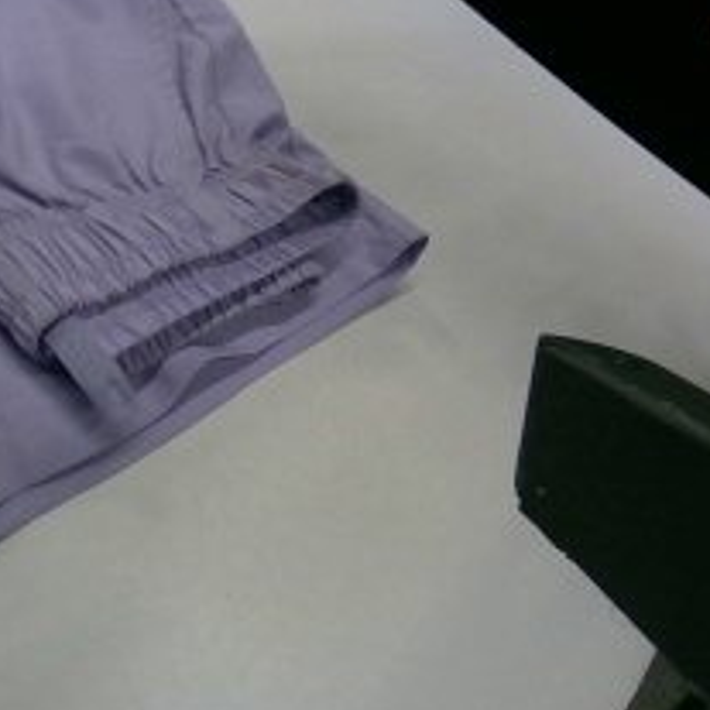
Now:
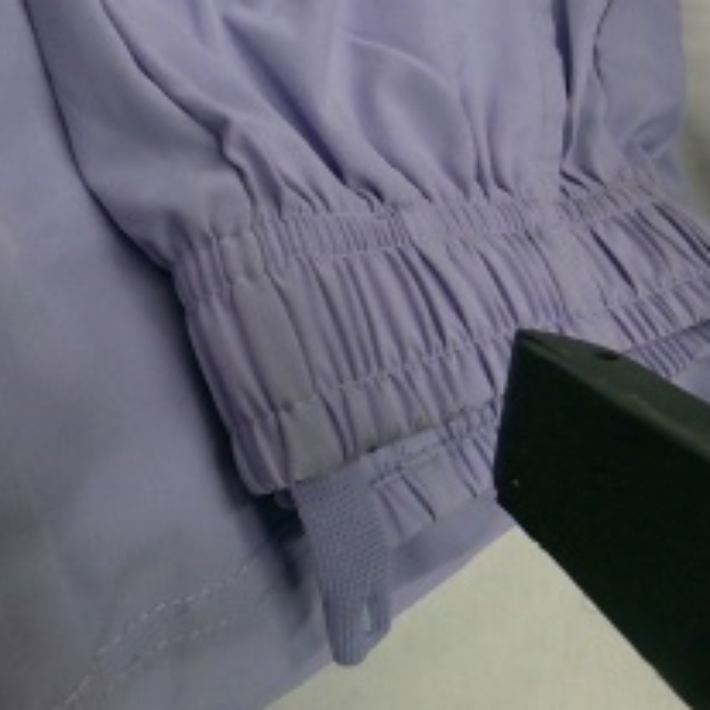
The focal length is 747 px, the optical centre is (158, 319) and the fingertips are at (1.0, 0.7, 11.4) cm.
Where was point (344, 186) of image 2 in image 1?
[45, 207]
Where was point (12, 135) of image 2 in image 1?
out of view
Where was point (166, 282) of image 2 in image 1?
out of view
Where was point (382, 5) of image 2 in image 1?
[52, 125]
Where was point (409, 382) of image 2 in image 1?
[100, 276]
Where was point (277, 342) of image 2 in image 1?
[8, 273]
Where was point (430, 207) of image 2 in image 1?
[102, 203]
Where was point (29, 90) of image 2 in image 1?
out of view
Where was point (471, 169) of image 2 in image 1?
[130, 181]
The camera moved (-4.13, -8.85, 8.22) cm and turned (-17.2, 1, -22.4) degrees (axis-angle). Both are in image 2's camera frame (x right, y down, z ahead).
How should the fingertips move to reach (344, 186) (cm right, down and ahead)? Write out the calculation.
Match in image 1: (45, 207)
Lens distortion: small
With the camera's turn undone = (45, 207) rotated by (17.2, -1, 22.4) degrees = (123, -79)
Shift in y = -79 - 186 = -265 px
Pixels from centre = -79 - 319 = -398 px
Depth = (focal length * move down - pixels from centre * move ahead) / shift = (747 * (-8.85) - (-398) * 8.22) / (-265) = (-6610.95 - (-3271.56)) / (-265) = -3339.39 / (-265) = 12.6 cm
Right of the camera = (x - centre x) * depth / focal length = (344 - 158) * 12.6 / 747 = 3.1 cm
Down from the camera = (y - centre y) * depth / focal length = (186 - 319) * 12.6 / 747 = -2.2 cm
Offset = (right, down, depth) - fingertips = (3.1, -2.2, 12.6) - (1.0, 0.7, 11.4) = (2.1, -2.9, 1.2) cm
Between the fingers? no
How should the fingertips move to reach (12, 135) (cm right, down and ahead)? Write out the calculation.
Match in image 1: out of view, so can't triangulate
Depth ≈ 10.4 cm
Right of the camera = (x - centre x) * depth / focal length = (12 - 158) * 10.4 / 747 = -2.0 cm
Down from the camera = (y - centre y) * depth / focal length = (135 - 319) * 10.4 / 747 = -2.6 cm
Offset = (right, down, depth) - fingertips = (-2.0, -2.6, 10.4) - (1.0, 0.7, 11.4) = (-3.0, -3.3, -1.0) cm
Between the fingers? no
